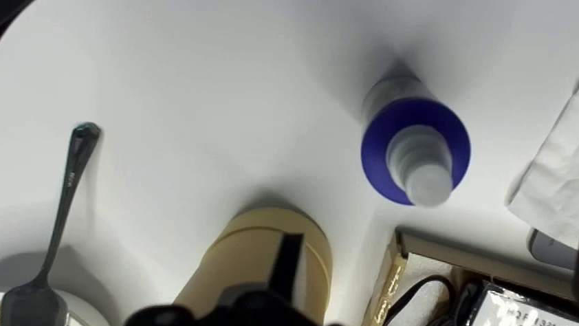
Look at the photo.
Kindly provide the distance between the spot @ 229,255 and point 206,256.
They're about 35 mm apart.
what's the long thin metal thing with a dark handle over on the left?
It looks like a spoon.
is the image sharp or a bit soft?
It's a bit soft and blurry overall.
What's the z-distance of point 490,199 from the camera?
Point 490,199 sits about 366 mm away.
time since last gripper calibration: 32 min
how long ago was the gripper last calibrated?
The gripper was last calibrated 32 minutes ago.
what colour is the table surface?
The table surface is white.
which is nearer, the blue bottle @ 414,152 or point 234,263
It's the blue bottle @ 414,152.
